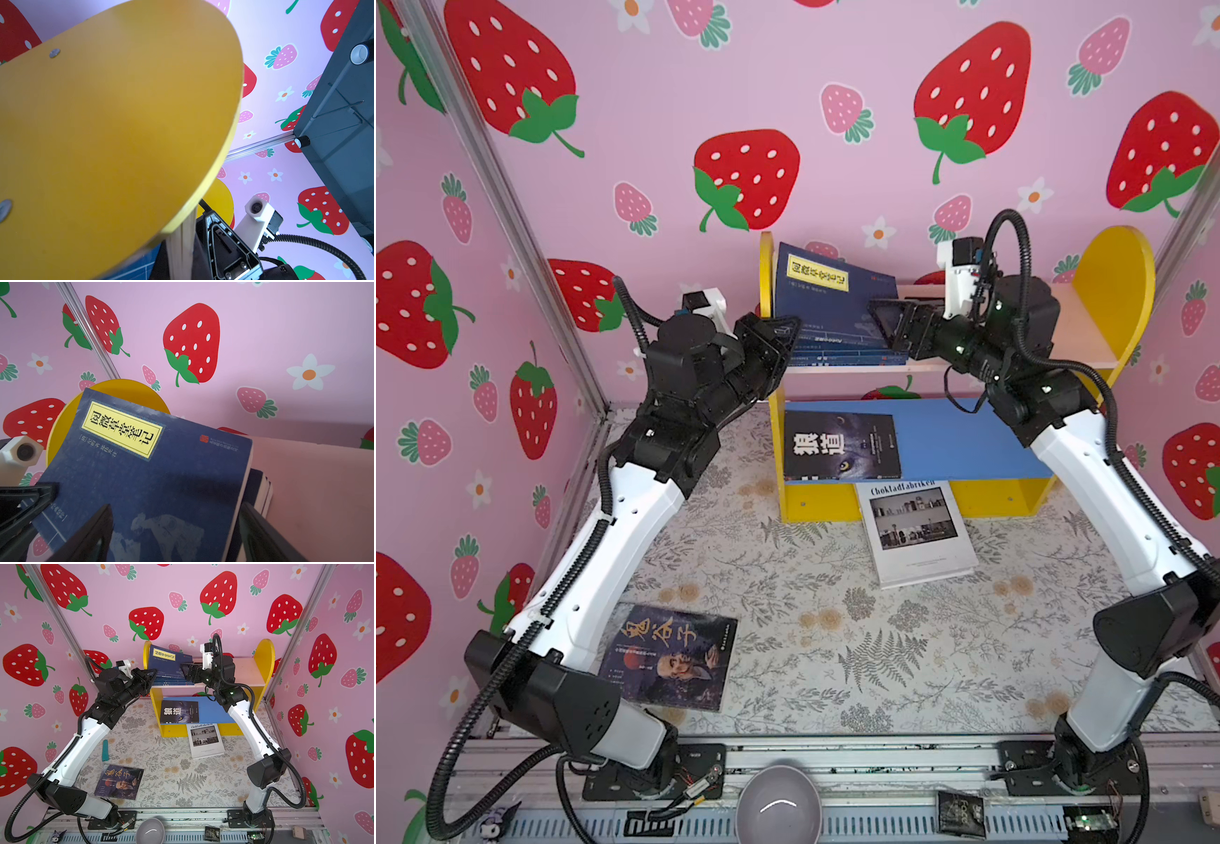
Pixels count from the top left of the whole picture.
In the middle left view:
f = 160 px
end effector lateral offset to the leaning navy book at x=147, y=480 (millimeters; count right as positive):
-22
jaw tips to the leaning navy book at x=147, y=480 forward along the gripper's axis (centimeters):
3.6
